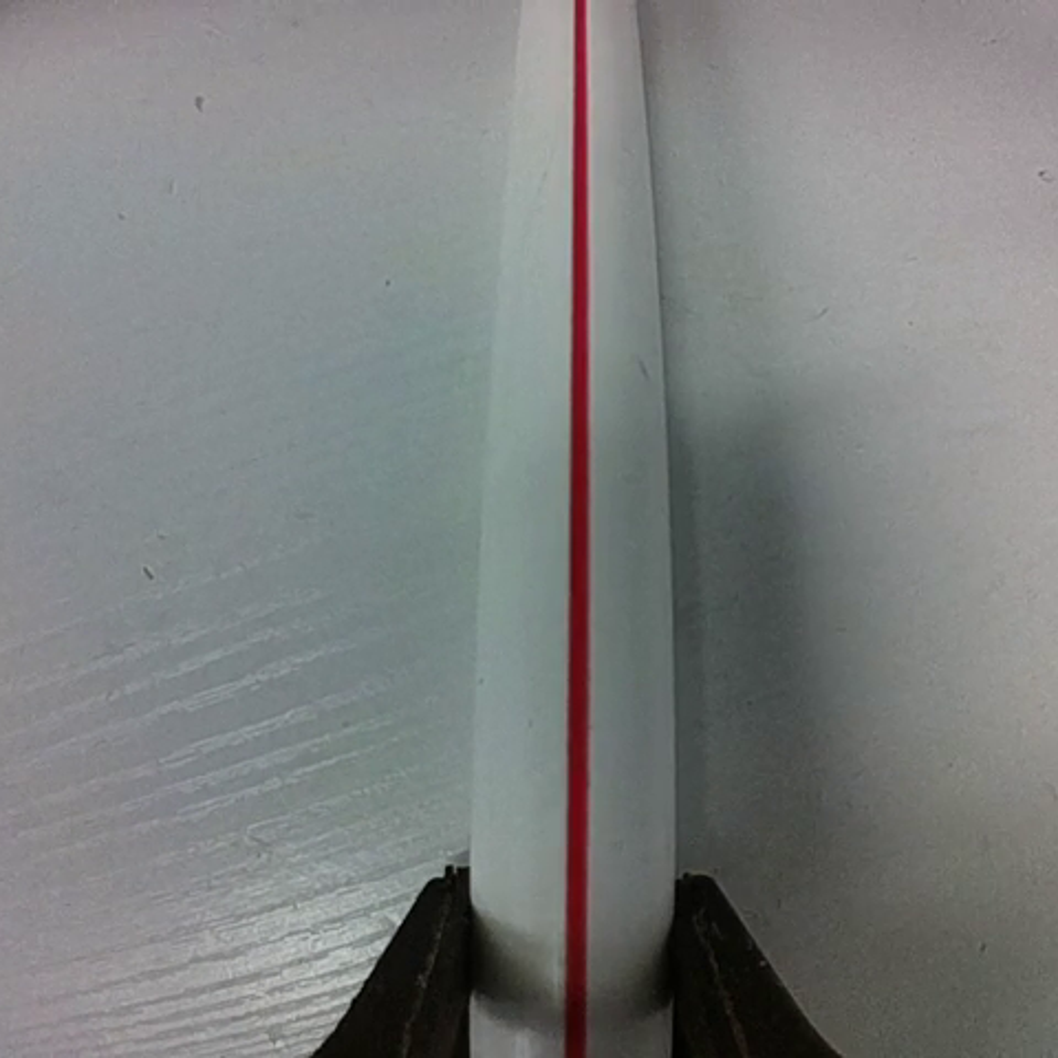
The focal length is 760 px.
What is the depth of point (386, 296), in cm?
12.0
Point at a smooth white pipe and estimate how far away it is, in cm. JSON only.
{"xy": [574, 706], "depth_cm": 9.5}
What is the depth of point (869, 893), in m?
0.09
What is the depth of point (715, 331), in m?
0.12
